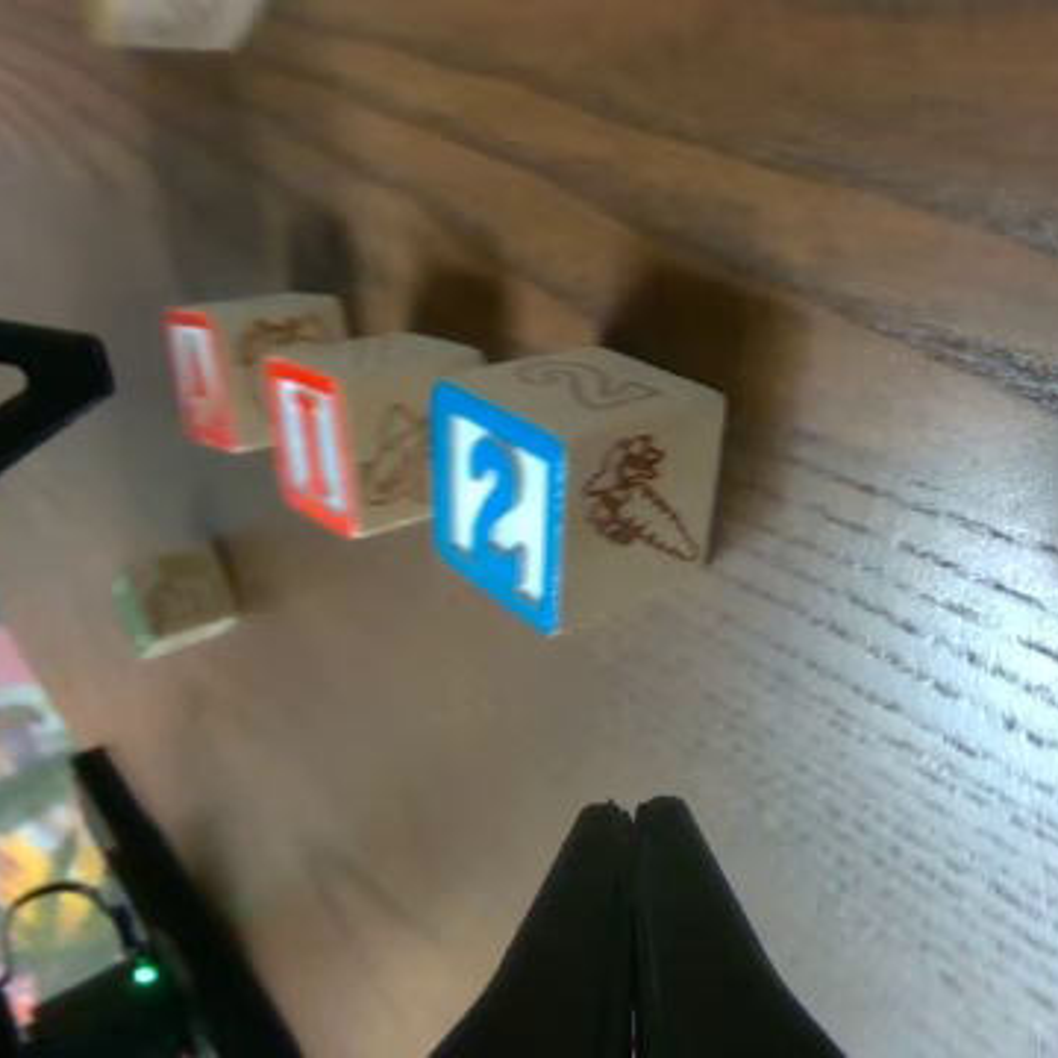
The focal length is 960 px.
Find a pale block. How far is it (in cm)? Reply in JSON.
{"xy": [227, 336], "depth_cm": 19.8}
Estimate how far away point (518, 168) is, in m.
0.155
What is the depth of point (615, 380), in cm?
13.6
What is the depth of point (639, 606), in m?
0.163
